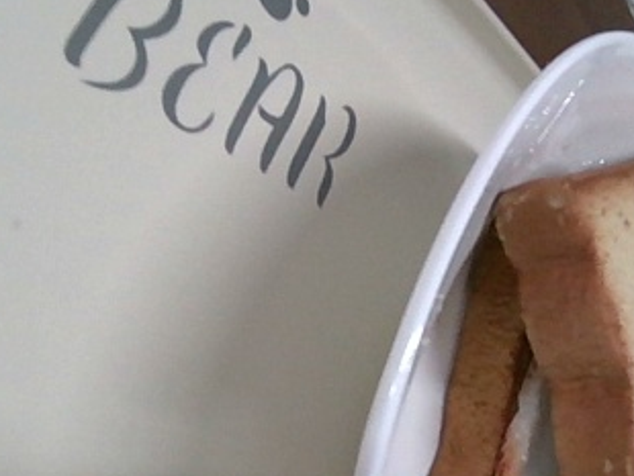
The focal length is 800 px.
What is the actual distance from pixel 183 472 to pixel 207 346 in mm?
27

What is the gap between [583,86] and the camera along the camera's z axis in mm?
177

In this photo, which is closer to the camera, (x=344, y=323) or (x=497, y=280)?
(x=497, y=280)

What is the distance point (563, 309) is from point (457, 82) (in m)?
0.118

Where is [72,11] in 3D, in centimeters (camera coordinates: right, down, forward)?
(-4.3, -4.0, 15.0)

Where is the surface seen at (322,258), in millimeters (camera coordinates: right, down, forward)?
(2, 5, 199)

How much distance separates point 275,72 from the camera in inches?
7.42

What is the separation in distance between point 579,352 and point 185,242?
0.083 meters

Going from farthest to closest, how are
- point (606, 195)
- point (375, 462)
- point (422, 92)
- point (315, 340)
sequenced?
point (422, 92)
point (315, 340)
point (606, 195)
point (375, 462)

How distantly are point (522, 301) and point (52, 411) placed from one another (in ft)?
0.296

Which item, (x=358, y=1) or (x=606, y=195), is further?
(x=358, y=1)

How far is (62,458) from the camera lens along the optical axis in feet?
0.471

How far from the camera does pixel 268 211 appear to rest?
0.186 metres

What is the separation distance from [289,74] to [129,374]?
0.080 m

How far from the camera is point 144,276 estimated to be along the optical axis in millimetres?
159

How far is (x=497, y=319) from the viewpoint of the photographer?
0.169m

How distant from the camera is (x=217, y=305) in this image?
0.568 feet

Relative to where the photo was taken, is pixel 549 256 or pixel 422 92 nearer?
pixel 549 256

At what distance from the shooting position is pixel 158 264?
0.530 feet

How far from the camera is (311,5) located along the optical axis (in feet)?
0.654

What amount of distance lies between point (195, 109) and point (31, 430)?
0.071 meters

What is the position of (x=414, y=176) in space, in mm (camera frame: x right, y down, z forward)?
(28, -17, 230)

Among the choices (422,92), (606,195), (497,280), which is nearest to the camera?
(606,195)
